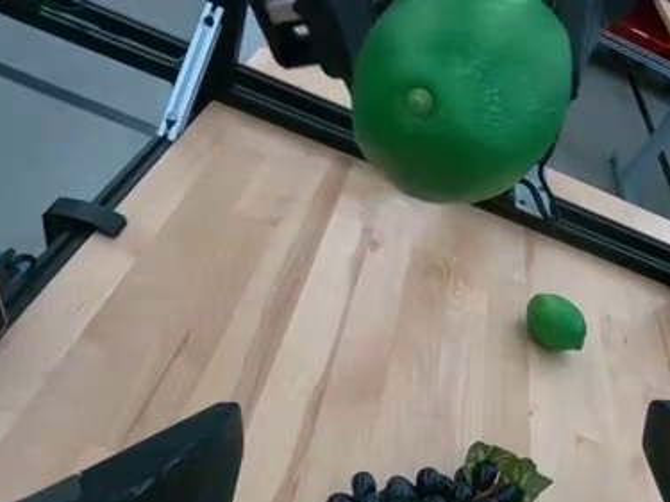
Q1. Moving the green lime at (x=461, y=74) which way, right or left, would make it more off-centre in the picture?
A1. Right

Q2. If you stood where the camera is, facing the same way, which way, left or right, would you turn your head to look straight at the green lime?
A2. Right

